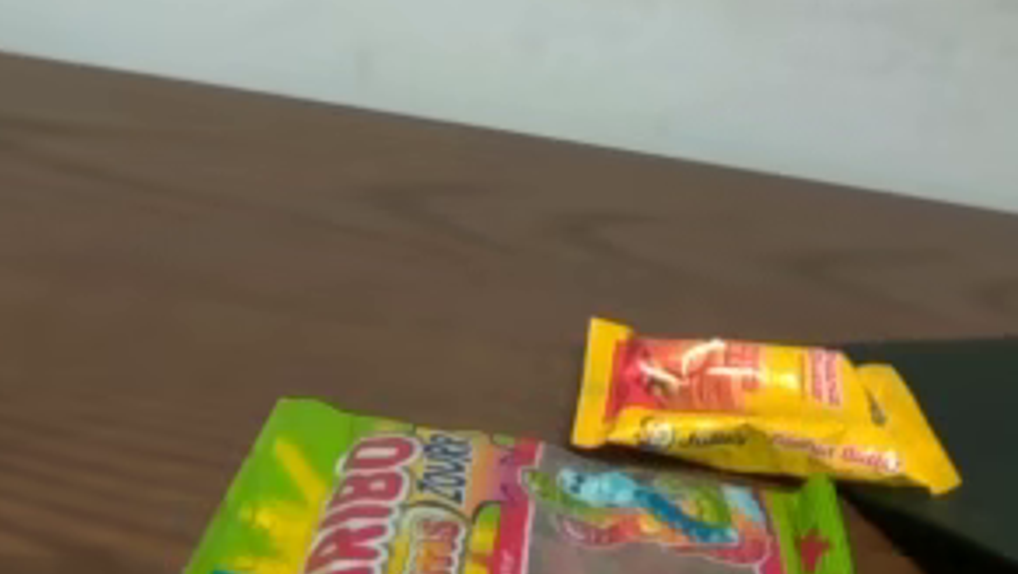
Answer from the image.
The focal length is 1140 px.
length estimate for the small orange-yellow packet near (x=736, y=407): 11.9 cm
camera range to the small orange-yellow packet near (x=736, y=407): 37.6 cm
